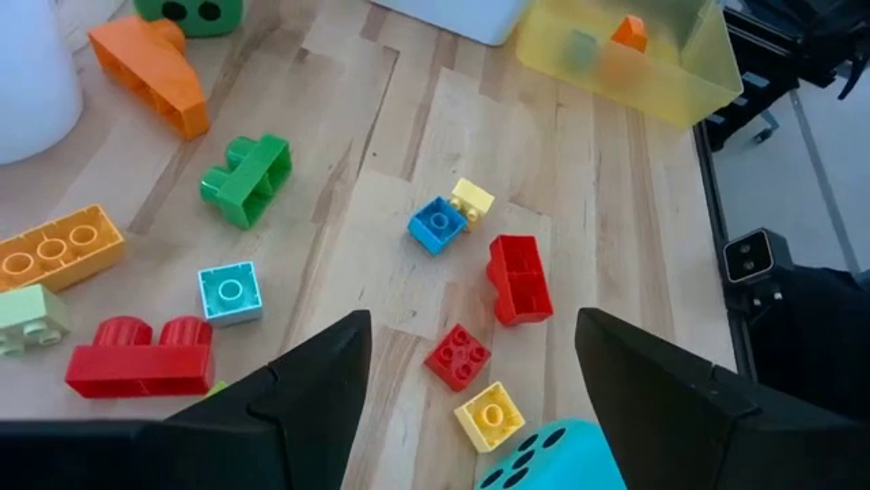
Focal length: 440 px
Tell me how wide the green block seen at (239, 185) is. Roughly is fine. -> 4 cm.
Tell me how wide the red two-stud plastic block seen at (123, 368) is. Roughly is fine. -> 4 cm.
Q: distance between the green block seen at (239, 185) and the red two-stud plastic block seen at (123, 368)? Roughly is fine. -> 13 cm.
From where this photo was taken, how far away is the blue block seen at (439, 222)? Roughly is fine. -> 34 cm.
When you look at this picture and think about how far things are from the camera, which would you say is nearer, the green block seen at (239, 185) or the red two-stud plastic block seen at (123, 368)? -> The red two-stud plastic block.
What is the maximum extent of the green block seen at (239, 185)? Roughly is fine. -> 7 cm.
